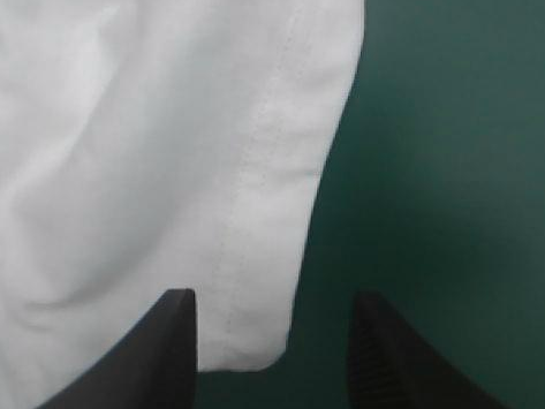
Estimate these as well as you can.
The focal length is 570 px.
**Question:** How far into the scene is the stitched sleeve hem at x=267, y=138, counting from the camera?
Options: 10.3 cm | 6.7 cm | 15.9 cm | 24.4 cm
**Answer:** 15.9 cm

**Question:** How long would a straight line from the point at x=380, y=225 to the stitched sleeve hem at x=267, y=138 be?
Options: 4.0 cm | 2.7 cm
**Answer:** 4.0 cm

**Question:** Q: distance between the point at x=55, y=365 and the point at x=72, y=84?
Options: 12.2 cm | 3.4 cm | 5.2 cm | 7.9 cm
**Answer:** 7.9 cm

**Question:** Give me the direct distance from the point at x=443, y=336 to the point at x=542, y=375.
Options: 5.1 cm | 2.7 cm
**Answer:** 2.7 cm

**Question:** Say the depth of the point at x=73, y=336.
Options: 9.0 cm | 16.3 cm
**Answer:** 16.3 cm

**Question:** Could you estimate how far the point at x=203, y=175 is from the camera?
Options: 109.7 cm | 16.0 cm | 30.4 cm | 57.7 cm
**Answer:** 16.0 cm

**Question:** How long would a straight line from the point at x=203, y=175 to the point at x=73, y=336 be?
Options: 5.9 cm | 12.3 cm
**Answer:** 5.9 cm

